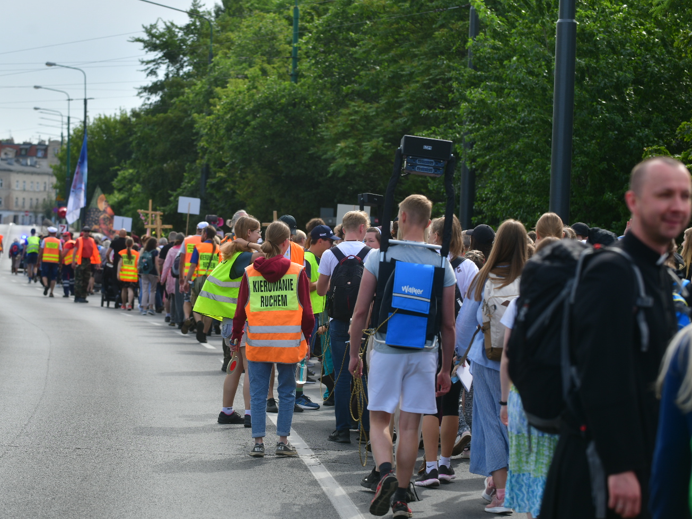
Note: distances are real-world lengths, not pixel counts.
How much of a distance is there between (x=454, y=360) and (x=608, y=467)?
13.4 ft

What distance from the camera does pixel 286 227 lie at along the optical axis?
7961 millimetres

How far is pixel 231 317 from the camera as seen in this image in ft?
31.7

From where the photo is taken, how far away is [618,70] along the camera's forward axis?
15549 millimetres

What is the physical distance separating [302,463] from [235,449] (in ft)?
2.36

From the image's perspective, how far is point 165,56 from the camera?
190 ft

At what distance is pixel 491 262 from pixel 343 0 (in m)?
28.5

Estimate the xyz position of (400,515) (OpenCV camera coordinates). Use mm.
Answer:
(321, 1521, 5779)

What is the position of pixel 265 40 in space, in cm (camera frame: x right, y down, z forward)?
(-381, -1035, 4577)

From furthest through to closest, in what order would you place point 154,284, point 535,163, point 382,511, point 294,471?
point 154,284 → point 535,163 → point 294,471 → point 382,511

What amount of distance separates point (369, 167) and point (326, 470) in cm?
2392

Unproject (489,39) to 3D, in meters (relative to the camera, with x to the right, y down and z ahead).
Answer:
(2.60, -3.99, 17.67)

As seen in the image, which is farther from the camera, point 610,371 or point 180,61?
point 180,61

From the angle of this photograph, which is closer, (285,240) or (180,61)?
(285,240)

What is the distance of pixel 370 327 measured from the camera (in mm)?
6536

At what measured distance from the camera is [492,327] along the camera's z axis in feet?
19.6

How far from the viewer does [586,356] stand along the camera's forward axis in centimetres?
302

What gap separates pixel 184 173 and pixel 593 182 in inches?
1518

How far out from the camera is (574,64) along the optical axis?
10.6m

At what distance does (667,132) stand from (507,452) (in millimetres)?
11166

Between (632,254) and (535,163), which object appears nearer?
(632,254)

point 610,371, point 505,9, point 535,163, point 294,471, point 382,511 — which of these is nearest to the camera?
point 610,371

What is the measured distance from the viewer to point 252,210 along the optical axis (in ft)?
124
